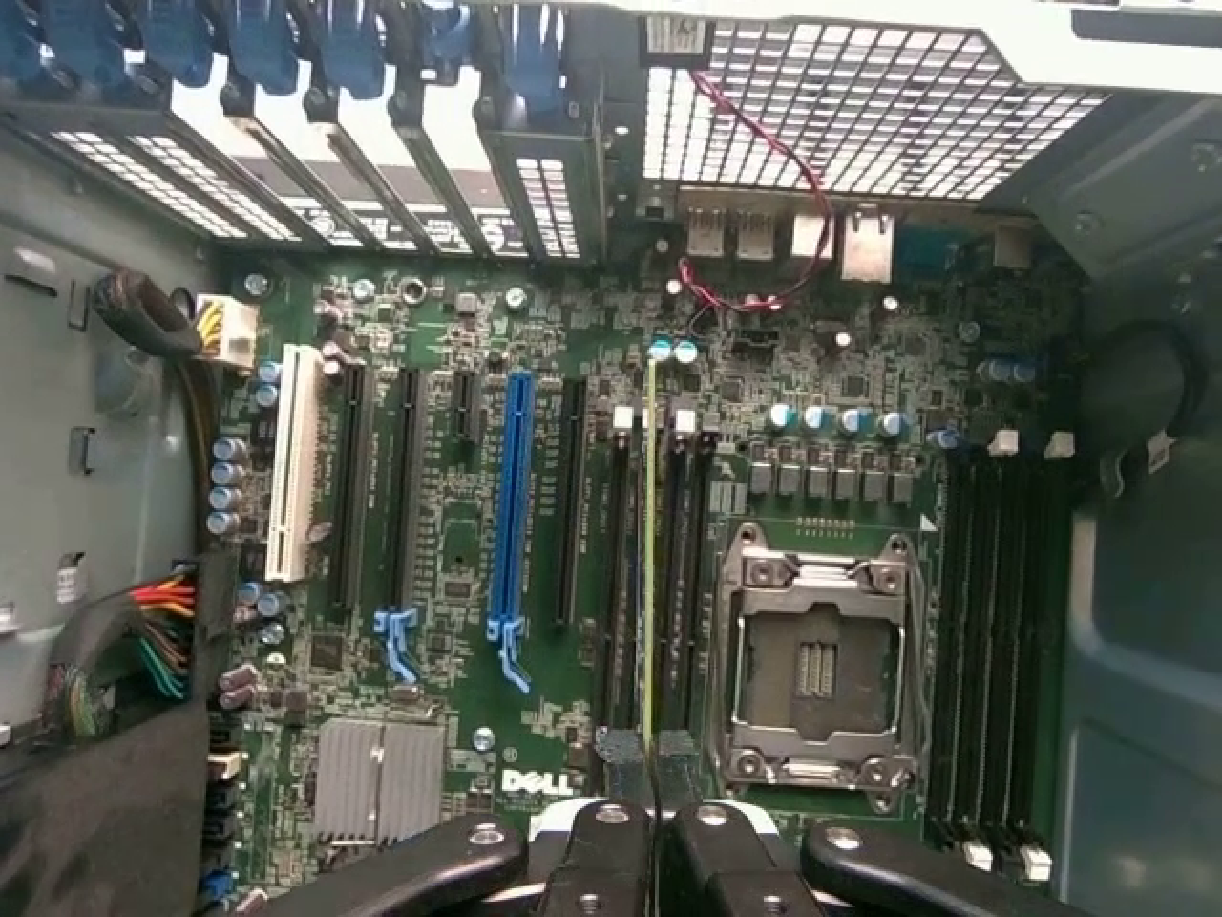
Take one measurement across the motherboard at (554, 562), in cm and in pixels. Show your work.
Actual span: about 30.2 cm
Edge pixels: (242, 578), (1051, 537)
Apparent span = sqrt((1051 - 242)^2 + (578 - 537)^2) = 810 px
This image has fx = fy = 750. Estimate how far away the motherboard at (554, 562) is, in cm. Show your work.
Depth = focal length * actual span / apparent span = 750 * 30.2 / 810 = 28.0 cm
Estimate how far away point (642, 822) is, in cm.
10.9
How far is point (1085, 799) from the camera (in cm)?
26.1
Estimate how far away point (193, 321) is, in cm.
25.5
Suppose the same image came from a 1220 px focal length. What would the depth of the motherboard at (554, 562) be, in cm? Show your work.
Depth = focal length * actual span / apparent span = 1220 * 30.2 / 810 = 45.5 cm
